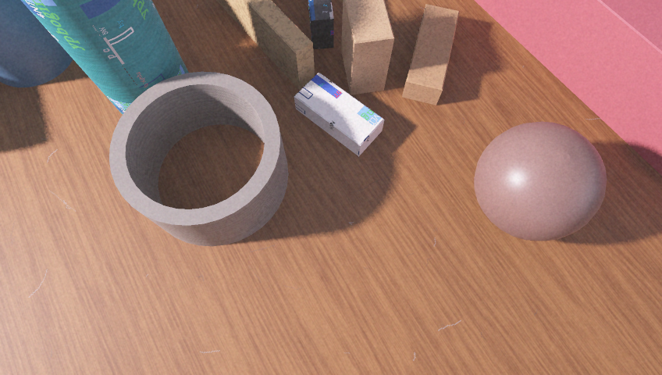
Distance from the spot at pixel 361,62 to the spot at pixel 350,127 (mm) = 41
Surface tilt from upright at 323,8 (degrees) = 90
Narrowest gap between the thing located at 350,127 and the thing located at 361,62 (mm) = 8
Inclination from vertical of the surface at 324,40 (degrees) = 0
